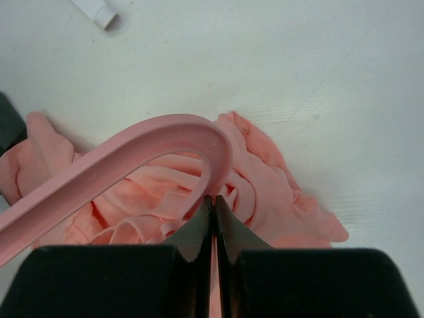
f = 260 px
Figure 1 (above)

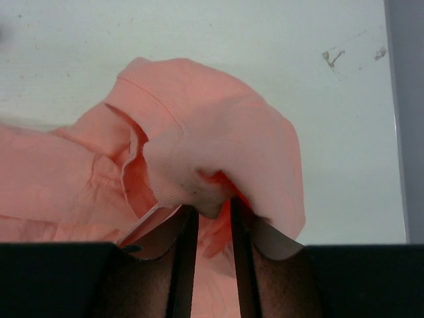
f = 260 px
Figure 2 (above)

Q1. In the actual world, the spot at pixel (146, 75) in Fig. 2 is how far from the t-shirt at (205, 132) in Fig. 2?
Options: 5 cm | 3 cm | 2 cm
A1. 5 cm

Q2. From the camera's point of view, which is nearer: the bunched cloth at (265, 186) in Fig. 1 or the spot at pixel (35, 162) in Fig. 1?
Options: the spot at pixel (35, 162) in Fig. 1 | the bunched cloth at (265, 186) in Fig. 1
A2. the bunched cloth at (265, 186) in Fig. 1

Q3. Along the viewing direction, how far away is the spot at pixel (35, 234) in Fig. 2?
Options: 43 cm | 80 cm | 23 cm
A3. 23 cm

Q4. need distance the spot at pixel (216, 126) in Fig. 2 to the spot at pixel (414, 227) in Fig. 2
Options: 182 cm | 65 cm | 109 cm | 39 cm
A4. 39 cm

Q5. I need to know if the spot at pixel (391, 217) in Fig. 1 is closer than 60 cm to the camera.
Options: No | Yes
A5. Yes

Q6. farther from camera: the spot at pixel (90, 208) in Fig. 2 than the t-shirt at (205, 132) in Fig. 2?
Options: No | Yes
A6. Yes

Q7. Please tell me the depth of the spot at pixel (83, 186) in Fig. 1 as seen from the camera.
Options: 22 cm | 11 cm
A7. 11 cm

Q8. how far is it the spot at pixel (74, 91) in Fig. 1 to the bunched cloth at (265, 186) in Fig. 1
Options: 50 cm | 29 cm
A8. 29 cm

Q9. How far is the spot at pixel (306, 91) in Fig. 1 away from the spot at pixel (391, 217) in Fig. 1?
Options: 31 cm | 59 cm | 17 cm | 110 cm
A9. 17 cm

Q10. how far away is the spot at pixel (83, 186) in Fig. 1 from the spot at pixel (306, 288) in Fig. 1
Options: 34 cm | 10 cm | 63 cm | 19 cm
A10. 10 cm

